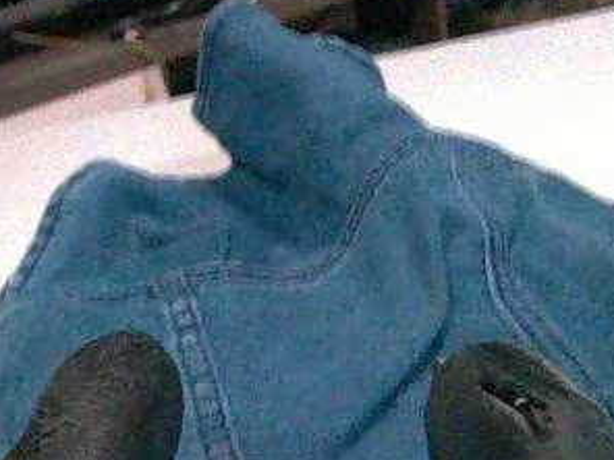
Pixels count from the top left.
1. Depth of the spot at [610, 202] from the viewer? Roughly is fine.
Roughly 30 centimeters.
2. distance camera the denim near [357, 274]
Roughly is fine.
Roughly 28 centimeters.
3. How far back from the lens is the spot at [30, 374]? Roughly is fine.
Roughly 23 centimeters.
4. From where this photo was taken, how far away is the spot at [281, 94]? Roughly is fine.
Roughly 34 centimeters.
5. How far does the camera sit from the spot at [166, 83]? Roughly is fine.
Roughly 124 centimeters.
